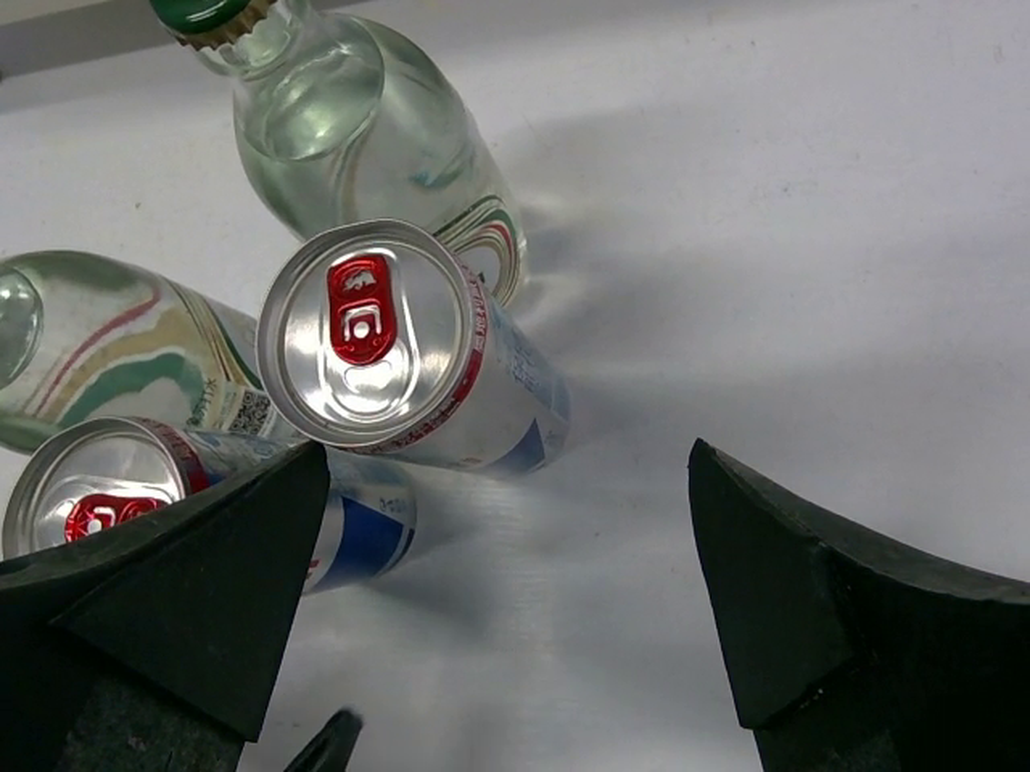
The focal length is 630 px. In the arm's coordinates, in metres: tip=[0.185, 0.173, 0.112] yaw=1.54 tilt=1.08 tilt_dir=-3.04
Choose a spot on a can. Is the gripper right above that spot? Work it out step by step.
Can: pixel (391, 357)
Where the gripper would land: (584, 480)
Error right in the picture ≈ -0.019 m
Error up in the picture ≈ 0.020 m
Picture right, in the arm's axes = (cos(yaw), sin(yaw)) = (cos(1.54), sin(1.54)) = (0.031, 1.000)
Picture up, in the arm's axes = (-sin(yaw), cos(yaw)) = (-1.000, 0.031)
Move = error right · picture right + error up · picture up = -0.019 · (0.031, 1.000) + 0.020 · (-1.000, 0.031) = (-0.021, -0.018) m
Target = tip + move = (0.185, 0.173) + (-0.021, -0.018) = (0.164, 0.155) m
Length of the move = √((-0.021)² + (-0.018)²) = 0.028 m
Lined up (within 0.02 m)? 0.028 ≥ 0.02, so no
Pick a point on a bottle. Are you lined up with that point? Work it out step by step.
Bottle: pixel (356, 132)
Where the gripper would land: (584, 480)
Error right in the picture ≈ -0.033 m
Error up in the picture ≈ 0.079 m
Picture right, in the arm's axes = (cos(yaw), sin(yaw)) = (cos(1.54), sin(1.54)) = (0.031, 1.000)
Picture up, in the arm's axes = (-sin(yaw), cos(yaw)) = (-1.000, 0.031)
Move = error right · picture right + error up · picture up = -0.033 · (0.031, 1.000) + 0.079 · (-1.000, 0.031) = (-0.080, -0.031) m
Target = tip + move = (0.185, 0.173) + (-0.080, -0.031) = (0.105, 0.142) m
Length of the move = √((-0.080)² + (-0.031)²) = 0.086 m
Lined up (within 0.02 m)? 0.086 ≥ 0.02, so no
